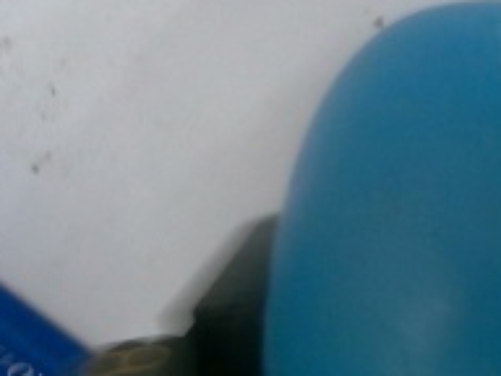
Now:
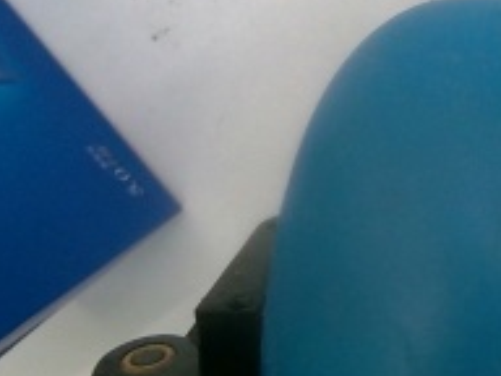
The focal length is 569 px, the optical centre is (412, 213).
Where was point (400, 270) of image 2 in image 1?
moved
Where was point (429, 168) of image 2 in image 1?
moved
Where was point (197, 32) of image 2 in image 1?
[88, 150]
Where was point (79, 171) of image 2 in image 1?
out of view
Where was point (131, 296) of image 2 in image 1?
out of view
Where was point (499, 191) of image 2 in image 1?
moved
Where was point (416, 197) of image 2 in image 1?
moved
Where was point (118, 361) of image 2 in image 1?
on the gripper
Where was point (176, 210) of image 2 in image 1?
out of view
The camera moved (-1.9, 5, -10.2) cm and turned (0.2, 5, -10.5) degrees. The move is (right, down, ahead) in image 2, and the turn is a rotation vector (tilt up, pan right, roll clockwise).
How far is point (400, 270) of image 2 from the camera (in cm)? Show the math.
Match in image 1: it moved, so can't triangulate
Depth by eye ~ 6.7 cm
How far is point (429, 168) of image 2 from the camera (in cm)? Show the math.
Match in image 1: it moved, so can't triangulate
Depth by eye ~ 7.2 cm
